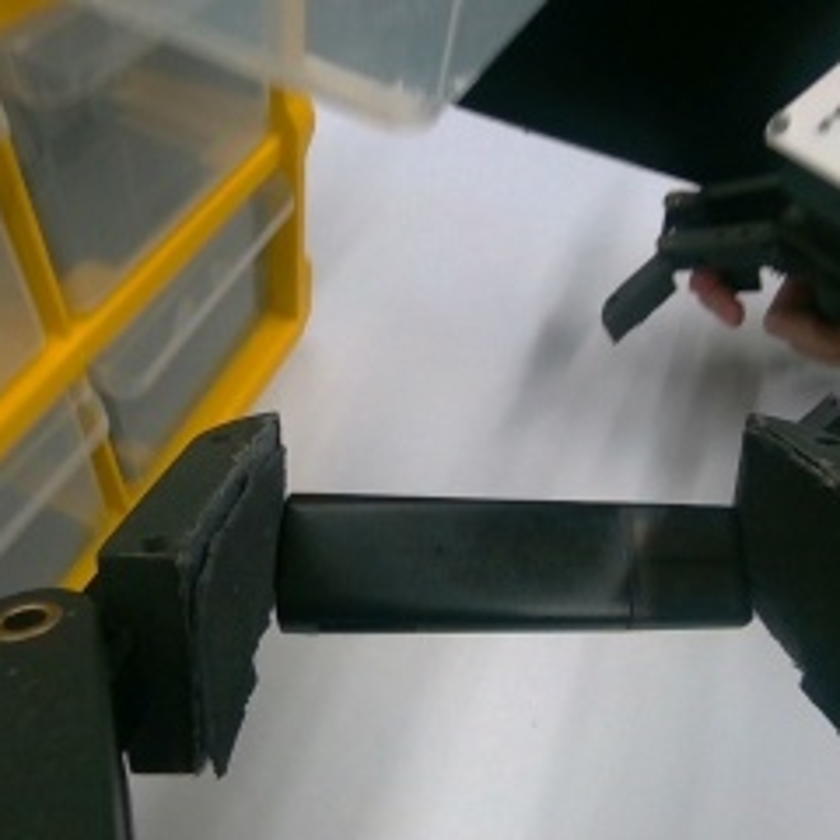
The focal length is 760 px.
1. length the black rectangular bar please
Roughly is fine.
Approximately 0.05 metres.
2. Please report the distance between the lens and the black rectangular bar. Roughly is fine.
Approximately 0.08 metres.
